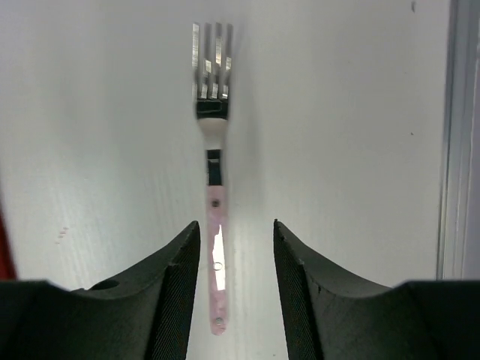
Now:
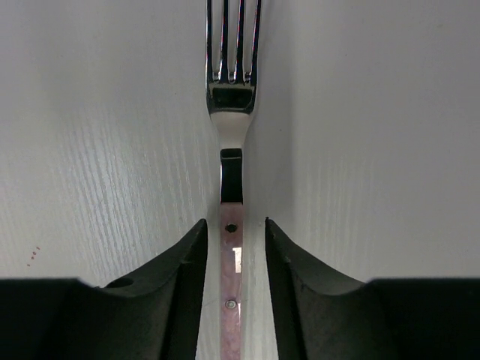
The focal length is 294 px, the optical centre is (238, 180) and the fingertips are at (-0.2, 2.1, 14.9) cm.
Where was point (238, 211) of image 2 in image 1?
[220, 191]
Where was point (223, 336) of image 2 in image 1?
[212, 295]
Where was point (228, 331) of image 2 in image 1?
[215, 291]
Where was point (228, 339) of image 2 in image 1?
[216, 297]
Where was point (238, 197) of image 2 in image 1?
[220, 183]
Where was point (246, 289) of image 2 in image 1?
[229, 257]
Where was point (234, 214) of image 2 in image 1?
[217, 193]
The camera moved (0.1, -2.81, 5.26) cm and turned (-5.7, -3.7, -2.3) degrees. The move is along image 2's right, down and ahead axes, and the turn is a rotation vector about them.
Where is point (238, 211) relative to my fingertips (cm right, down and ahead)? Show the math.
Match in image 1: (220, 191)
Lens distortion: small
Without the rotation = (220, 191) rotated by (5.7, 3.7, 2.3) degrees = (239, 161)
Shift in y = 161 - 211 = -50 px
Pixels from centre = 161 - 180 = -19 px
Depth = (focal length × move down - pixels from centre × move ahead) / shift = (294 × (-2.81) - (-19) × 5.26) / (-50) = (-826.14 - (-99.94)) / (-50) = -726.2 / (-50) = 14.5 cm
Right of the camera = (x - centre x) × depth / focal length = (238 - 238) × 14.5 / 294 = 0.0 cm
Down from the camera = (y - centre y) × depth / focal length = (211 - 180) × 14.5 / 294 = 1.5 cm
From the fingertips = (right, down, depth) - fingertips = (0.0, 1.5, 14.5) - (-0.2, 2.1, 14.9) = (0.2, -0.6, -0.4) cm
Is that point where the fingertips would close? yes
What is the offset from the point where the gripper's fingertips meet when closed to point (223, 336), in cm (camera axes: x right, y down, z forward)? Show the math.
Match in image 1: (212, 295)
Lens distortion: small
Without the rotation = (212, 295) rotated by (5.7, 3.7, 2.3) degrees = (228, 261)
Shift in y = 261 - 336 = -75 px
Pixels from centre = 261 - 180 = 81 px
Depth = (focal length × move down - pixels from centre × move ahead) / shift = (294 × (-2.81) - 81 × 5.26) / (-75) = (-826.14 - 426.06) / (-75) = -1252.2 / (-75) = 16.7 cm
Right of the camera = (x - centre x) × depth / focal length = (223 - 238) × 16.7 / 294 = -0.9 cm
Down from the camera = (y - centre y) × depth / focal length = (336 - 180) × 16.7 / 294 = 8.9 cm
From the fingertips = (right, down, depth) - fingertips = (-0.9, 8.9, 16.7) - (-0.2, 2.1, 14.9) = (-0.7, 6.8, 1.8) cm
Is that point where the fingertips would close? no
